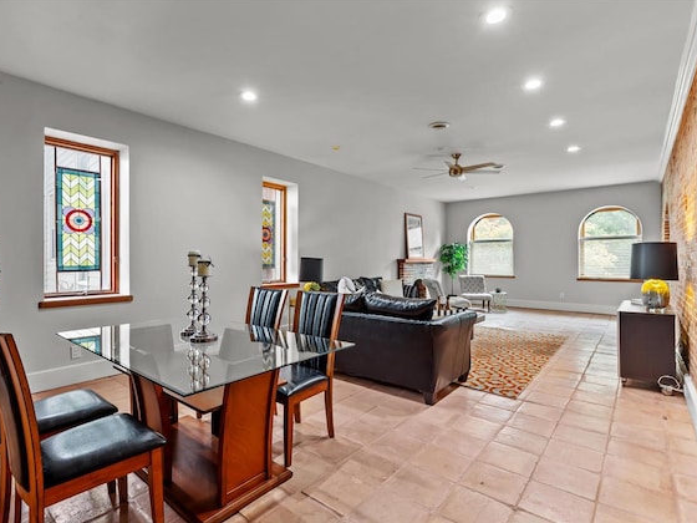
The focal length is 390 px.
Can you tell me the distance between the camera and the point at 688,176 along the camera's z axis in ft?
12.3

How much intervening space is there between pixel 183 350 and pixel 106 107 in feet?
9.60

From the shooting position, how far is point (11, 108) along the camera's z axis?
312 centimetres

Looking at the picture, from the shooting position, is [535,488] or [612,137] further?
[612,137]

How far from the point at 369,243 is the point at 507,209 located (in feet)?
13.0

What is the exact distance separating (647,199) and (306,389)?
824 centimetres

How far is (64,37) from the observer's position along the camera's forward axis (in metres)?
2.58

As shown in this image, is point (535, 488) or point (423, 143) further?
point (423, 143)

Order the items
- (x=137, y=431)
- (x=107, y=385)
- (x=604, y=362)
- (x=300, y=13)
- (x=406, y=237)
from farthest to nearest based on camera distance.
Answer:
(x=406, y=237) > (x=604, y=362) > (x=107, y=385) > (x=300, y=13) > (x=137, y=431)

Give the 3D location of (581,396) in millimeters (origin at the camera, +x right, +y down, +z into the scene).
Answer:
(2019, 1173, 3532)

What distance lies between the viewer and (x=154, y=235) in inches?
161

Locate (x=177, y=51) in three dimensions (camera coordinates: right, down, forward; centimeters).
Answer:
(-125, -152, 280)

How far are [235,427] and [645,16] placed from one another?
336 cm

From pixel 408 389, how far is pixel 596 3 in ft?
9.98

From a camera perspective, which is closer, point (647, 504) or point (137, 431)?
point (137, 431)

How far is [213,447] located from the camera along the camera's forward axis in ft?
7.32

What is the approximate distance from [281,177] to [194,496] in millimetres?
4406

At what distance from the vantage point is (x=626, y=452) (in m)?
2.54

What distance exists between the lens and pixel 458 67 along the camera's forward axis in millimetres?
3121

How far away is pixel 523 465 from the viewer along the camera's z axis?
2346mm

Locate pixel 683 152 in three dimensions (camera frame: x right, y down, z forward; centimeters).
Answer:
(338, -110, 415)

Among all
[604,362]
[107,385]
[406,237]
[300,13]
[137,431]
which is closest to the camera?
[137,431]

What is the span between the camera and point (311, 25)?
2.52 m
